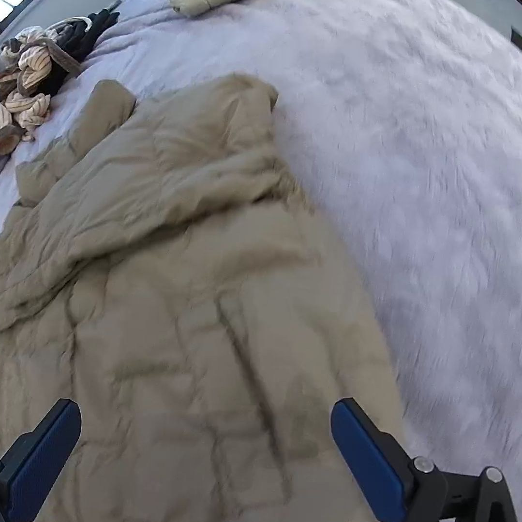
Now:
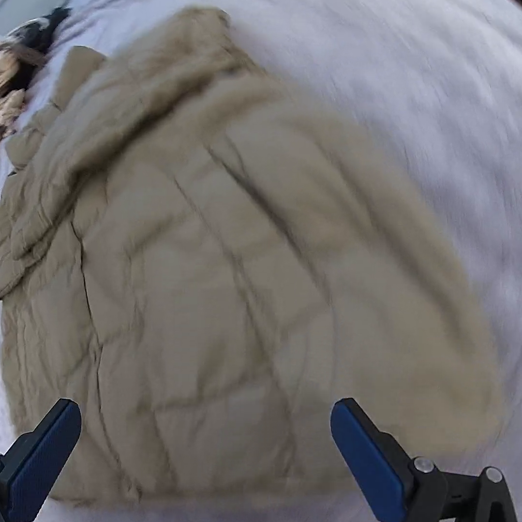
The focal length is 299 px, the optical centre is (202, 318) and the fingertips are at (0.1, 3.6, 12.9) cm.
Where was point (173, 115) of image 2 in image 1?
[189, 236]
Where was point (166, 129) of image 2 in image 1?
[178, 252]
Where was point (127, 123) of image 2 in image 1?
[137, 230]
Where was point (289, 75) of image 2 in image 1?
[326, 205]
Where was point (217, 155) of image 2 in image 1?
[225, 313]
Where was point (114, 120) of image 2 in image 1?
[124, 220]
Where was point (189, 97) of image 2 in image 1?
[211, 221]
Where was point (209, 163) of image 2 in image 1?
[213, 323]
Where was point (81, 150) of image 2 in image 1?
[84, 241]
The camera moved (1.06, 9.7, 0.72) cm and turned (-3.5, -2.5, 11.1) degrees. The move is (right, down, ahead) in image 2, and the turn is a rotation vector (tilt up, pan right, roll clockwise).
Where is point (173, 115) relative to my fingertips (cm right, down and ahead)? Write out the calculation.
Match in image 1: (189, 236)
Lens distortion: too large to triangulate
Estimated depth ~ 20.5 cm
Right of the camera ~ -2.4 cm
Down from the camera ~ -16.8 cm
Offset = (right, down, depth) - fingertips = (-2.4, -16.8, 20.5) - (0.1, 3.6, 12.9) = (-2.5, -20.4, 7.6) cm
Would the fingertips close on that exact spot? no
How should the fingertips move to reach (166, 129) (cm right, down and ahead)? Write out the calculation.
Match in image 1: (178, 252)
Lens distortion: too large to triangulate
Estimated depth ~ 20.9 cm
Right of the camera ~ -3.0 cm
Down from the camera ~ -15.5 cm
Offset = (right, down, depth) - fingertips = (-3.0, -15.5, 20.9) - (0.1, 3.6, 12.9) = (-3.1, -19.1, 8.0) cm
Would the fingertips close on that exact spot? no
